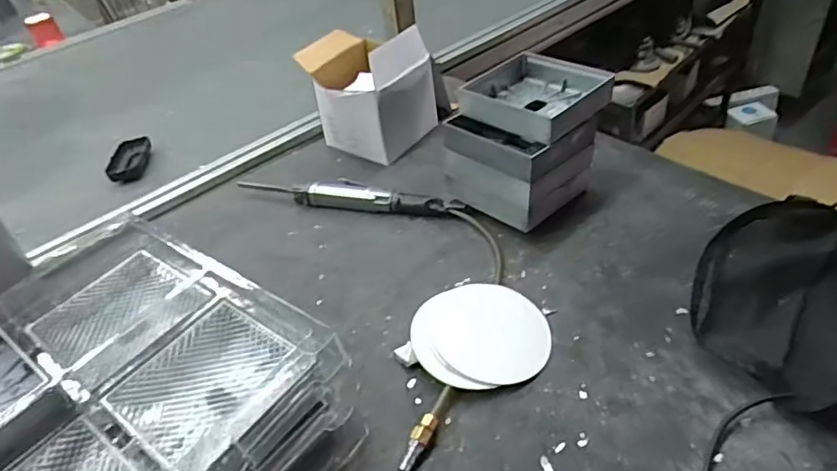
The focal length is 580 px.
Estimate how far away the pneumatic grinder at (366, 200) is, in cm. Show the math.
Edges: (237, 183), (467, 207)
True span: about 31.5 cm
Span in the image = sqrt((467 - 237)^2 + (207 - 183)^2) = 231 px
Depth = focal length * true span / span in the image = 580 * 31.5 / 231 = 79.1 cm
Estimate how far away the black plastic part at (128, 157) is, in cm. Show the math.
Edges: (144, 136), (120, 183)
True span: about 8.6 cm
Span in the image = sqrt((144 - 120)^2 + (183 - 136)^2) = 53 px
Depth = focal length * true span / span in the image = 580 * 8.6 / 53 = 94.1 cm
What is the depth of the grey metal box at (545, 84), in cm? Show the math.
Edges: (463, 85), (593, 116)
True span: about 16.4 cm
Span in the image = sqrt((593 - 463)^2 + (116 - 85)^2) = 134 px
Depth = focal length * true span / span in the image = 580 * 16.4 / 134 = 71.0 cm
